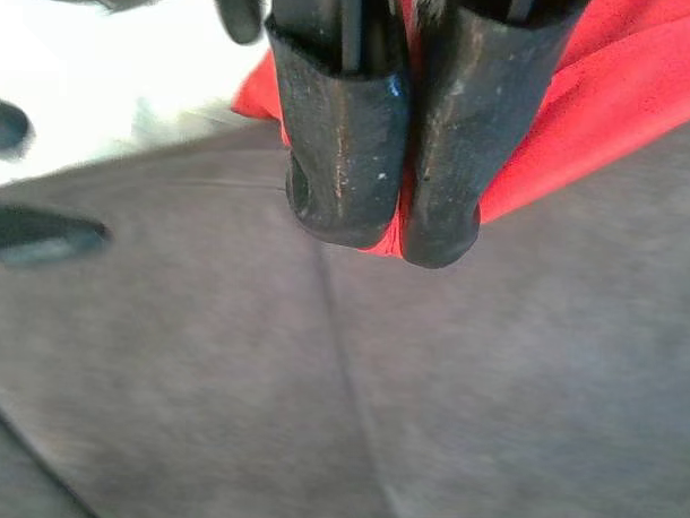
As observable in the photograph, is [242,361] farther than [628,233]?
Yes

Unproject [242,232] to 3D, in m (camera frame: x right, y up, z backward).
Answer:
(-0.094, 0.024, -0.410)

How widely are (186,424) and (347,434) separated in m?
0.18

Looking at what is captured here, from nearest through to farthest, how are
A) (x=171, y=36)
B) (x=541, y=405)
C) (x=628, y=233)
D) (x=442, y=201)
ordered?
(x=442, y=201)
(x=628, y=233)
(x=541, y=405)
(x=171, y=36)

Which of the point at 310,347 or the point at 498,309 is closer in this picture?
the point at 498,309

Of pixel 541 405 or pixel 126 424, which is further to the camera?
pixel 126 424

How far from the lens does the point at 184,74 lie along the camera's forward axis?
0.77 meters

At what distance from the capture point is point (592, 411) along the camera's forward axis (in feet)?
1.25

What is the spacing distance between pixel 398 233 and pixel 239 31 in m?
0.75

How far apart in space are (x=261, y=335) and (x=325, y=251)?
0.10m

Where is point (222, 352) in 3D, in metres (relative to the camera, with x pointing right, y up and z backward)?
(-0.121, -0.092, -0.440)

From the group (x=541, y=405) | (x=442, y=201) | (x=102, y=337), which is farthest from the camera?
(x=102, y=337)

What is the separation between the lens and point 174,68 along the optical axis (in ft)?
2.51

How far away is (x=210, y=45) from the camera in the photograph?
2.417 feet

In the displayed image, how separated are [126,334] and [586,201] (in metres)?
0.43

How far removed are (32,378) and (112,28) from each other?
1.894ft

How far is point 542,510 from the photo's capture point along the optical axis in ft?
1.53

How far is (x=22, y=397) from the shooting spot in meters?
0.52

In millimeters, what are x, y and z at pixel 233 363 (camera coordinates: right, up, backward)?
(-111, -104, -443)

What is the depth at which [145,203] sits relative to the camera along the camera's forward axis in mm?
435

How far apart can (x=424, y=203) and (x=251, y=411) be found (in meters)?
0.44

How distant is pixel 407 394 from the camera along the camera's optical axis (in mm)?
422

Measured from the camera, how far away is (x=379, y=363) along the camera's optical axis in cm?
41.8
